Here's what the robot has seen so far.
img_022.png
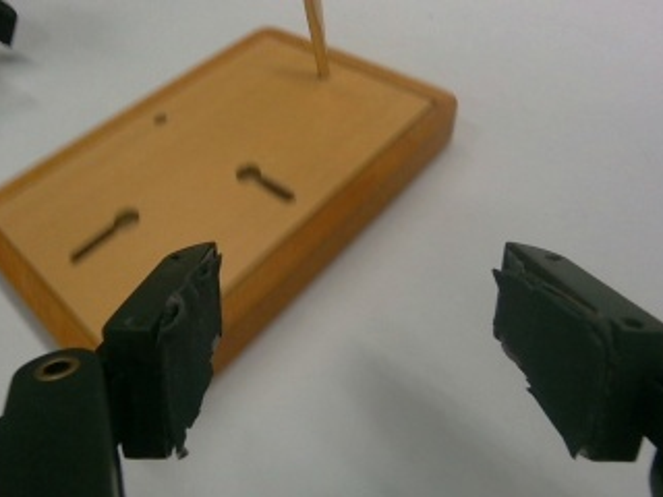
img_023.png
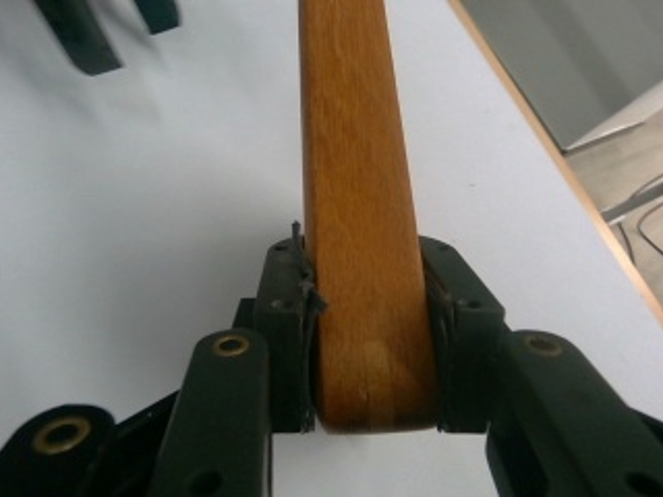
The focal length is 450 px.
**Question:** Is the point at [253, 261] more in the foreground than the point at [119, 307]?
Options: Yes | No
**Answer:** No

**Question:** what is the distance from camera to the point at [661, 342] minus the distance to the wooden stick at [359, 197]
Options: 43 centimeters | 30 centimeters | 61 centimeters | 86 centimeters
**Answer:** 30 centimeters

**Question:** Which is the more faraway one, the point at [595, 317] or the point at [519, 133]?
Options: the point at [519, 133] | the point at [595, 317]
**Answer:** the point at [519, 133]

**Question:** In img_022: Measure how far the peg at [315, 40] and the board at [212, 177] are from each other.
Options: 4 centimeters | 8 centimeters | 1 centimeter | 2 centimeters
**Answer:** 8 centimeters

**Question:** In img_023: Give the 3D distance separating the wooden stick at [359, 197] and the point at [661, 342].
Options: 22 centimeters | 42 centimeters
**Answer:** 42 centimeters

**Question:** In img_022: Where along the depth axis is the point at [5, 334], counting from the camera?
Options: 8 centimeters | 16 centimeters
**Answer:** 16 centimeters

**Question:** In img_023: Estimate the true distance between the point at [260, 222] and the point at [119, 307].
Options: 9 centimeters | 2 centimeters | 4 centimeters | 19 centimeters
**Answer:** 9 centimeters

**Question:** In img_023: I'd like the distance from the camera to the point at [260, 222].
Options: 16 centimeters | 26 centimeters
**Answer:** 26 centimeters

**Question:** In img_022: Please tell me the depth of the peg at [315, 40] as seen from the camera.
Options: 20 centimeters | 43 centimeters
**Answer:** 20 centimeters

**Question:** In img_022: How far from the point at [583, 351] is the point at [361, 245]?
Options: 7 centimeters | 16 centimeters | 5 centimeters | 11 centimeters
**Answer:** 11 centimeters

